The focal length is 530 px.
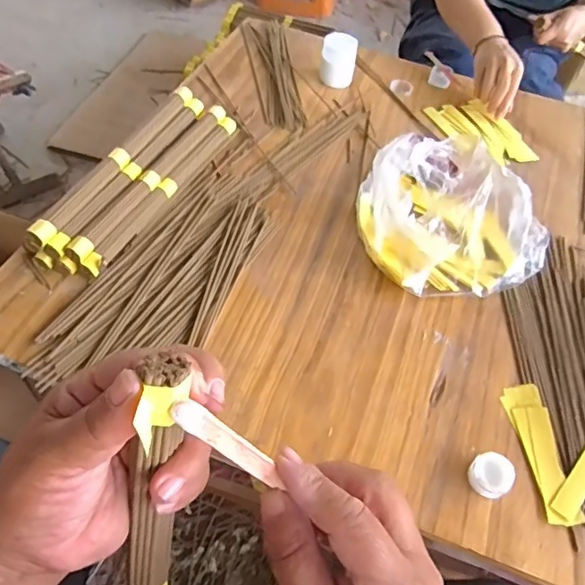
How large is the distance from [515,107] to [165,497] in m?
0.858

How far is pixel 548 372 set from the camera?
568 mm

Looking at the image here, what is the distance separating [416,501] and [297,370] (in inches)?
6.59

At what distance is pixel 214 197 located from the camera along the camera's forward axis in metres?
0.671

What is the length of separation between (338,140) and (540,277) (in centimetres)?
34.0

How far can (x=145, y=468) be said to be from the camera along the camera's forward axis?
0.222 metres

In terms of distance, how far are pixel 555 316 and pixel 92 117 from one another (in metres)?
1.272

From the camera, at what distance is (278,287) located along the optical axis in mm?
608

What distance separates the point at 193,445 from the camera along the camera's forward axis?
227 millimetres

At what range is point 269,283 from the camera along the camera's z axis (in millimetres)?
610

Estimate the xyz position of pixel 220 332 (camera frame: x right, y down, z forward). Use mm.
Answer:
(-77, 43, 563)

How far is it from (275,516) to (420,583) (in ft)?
0.209

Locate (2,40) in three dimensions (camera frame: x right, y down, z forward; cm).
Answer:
(-88.2, -76.5, 159.7)

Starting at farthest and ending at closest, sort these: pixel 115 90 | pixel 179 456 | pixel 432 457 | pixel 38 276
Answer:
1. pixel 115 90
2. pixel 38 276
3. pixel 432 457
4. pixel 179 456

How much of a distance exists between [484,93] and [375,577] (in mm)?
793

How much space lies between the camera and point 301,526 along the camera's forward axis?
226mm

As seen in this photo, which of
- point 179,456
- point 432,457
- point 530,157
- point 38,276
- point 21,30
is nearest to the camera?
point 179,456

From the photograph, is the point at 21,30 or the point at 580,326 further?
the point at 21,30

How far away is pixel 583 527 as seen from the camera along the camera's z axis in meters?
0.470

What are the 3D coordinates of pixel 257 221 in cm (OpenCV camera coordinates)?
(-4.4, -8.8, 65.3)

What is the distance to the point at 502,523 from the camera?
0.469 m

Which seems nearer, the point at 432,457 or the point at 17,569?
the point at 17,569
